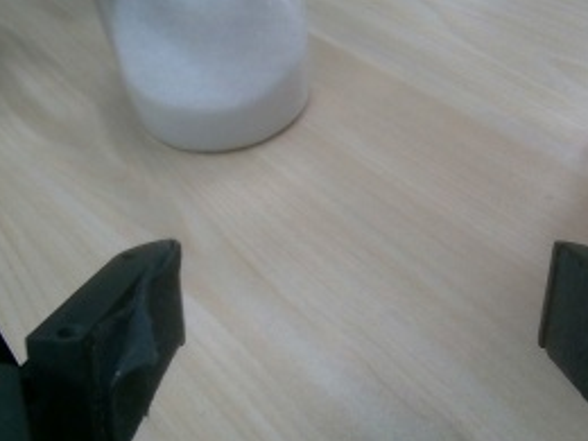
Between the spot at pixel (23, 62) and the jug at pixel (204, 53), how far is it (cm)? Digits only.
14.5
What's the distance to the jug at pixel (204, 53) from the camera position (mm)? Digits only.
174
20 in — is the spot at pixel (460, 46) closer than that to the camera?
yes
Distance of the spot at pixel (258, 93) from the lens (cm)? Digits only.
19.3
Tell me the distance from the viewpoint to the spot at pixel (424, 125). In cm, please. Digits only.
21.0
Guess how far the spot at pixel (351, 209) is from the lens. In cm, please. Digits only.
18.3
